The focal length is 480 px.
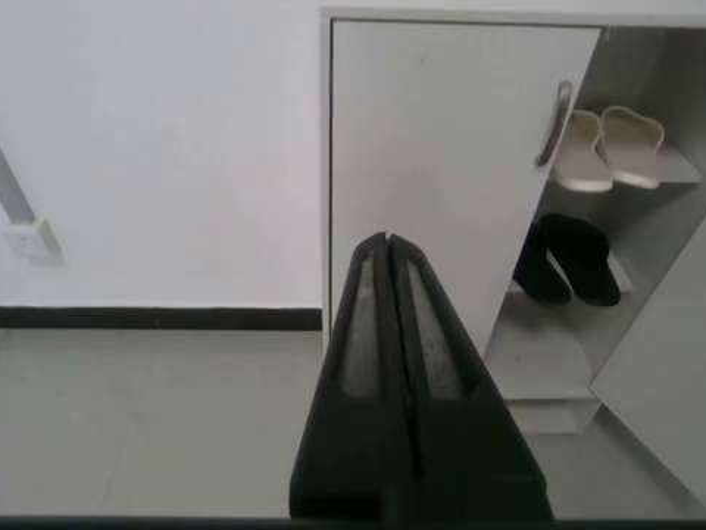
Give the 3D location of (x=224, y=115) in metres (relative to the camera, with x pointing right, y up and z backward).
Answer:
(-0.191, 0.222, -0.717)

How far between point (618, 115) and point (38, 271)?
1005mm

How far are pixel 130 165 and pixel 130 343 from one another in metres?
0.408

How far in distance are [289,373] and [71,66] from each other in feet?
2.062

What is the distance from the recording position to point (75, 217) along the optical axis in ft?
2.728

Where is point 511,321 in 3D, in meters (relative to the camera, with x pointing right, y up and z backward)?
(0.299, -0.107, -0.915)

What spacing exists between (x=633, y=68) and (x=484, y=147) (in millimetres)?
386

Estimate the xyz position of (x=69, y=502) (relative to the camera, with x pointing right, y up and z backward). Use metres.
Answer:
(-0.466, -0.391, -0.778)

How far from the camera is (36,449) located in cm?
83.8

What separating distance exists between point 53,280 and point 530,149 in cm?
89.2

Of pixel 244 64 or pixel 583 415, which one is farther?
pixel 583 415

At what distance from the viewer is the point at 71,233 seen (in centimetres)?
85.3

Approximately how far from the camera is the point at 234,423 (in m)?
0.880

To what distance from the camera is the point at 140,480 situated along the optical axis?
31.68 inches

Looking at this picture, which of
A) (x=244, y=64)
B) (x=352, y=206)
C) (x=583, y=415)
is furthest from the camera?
(x=583, y=415)

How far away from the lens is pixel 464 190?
0.504 meters

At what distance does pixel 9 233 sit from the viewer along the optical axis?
81.9 centimetres

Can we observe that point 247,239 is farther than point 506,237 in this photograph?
Yes

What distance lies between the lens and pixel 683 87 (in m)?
0.624

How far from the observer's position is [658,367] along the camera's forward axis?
0.675m

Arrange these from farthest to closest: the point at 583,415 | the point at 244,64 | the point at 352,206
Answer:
1. the point at 583,415
2. the point at 244,64
3. the point at 352,206

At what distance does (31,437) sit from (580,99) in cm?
107.9
